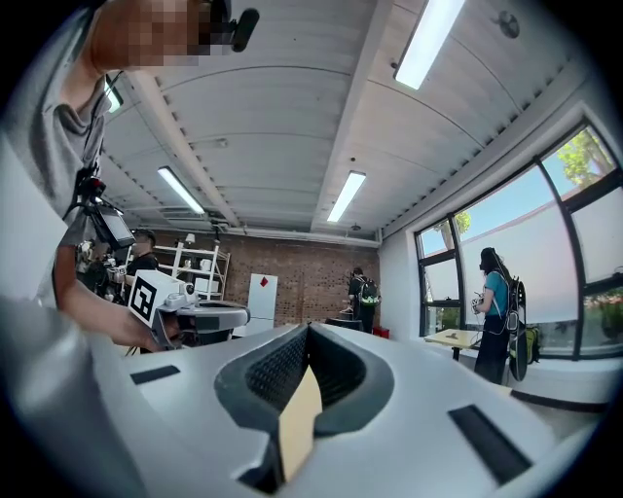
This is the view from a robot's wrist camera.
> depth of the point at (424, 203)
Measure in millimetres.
2175
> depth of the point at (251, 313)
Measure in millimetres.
2555
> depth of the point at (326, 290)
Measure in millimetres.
3418
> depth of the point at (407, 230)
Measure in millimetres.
2774
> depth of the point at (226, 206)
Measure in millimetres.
2747
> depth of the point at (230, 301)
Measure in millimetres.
3086
